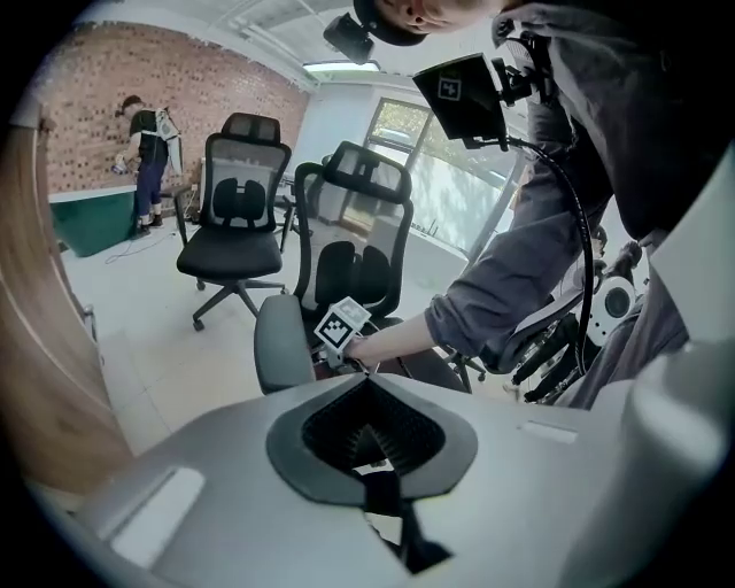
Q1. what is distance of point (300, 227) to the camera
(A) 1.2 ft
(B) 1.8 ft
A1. B

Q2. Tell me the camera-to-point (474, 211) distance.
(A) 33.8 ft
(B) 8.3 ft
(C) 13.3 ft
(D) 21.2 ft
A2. B

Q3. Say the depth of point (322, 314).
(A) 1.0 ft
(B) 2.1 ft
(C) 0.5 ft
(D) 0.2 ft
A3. B

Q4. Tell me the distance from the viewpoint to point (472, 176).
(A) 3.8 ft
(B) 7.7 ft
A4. B

